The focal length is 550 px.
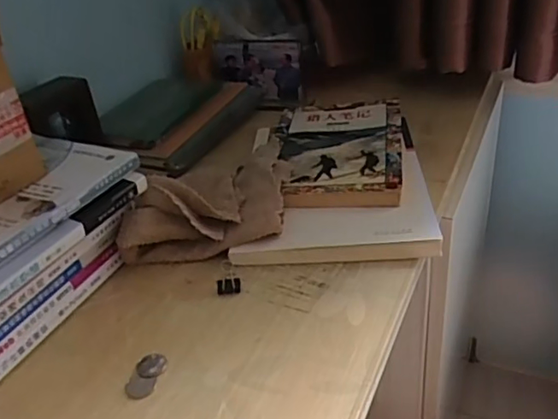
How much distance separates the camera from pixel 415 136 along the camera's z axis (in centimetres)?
66.2

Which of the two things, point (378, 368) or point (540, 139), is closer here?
point (378, 368)

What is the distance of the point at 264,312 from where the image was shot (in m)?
0.439

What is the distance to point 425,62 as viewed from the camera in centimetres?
76.9

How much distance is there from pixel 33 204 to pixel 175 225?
0.121 metres

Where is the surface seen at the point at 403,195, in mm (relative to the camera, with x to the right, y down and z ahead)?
(119, -13, 521)

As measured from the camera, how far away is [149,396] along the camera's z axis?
0.382m

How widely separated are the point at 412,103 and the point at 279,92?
190mm

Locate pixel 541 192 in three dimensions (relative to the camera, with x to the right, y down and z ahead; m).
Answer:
(0.443, -0.028, 0.922)

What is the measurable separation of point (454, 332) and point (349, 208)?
32.89 inches

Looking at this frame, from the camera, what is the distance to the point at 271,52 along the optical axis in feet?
2.435

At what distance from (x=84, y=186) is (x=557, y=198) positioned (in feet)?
2.614

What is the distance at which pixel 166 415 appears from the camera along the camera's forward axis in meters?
0.367

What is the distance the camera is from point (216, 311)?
449 millimetres

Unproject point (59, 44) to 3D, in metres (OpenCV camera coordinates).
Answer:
(-0.534, -0.402, 1.355)

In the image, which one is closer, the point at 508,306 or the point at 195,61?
the point at 195,61

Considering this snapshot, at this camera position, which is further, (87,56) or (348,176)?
(87,56)

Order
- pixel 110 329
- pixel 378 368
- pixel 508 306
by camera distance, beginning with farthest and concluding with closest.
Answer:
pixel 508 306, pixel 110 329, pixel 378 368

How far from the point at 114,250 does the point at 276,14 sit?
56.7 centimetres

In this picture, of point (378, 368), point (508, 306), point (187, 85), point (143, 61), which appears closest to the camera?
point (378, 368)

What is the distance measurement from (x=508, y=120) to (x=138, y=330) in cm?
65.4

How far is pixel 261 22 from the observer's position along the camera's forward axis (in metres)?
0.920

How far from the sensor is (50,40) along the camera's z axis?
1.344m
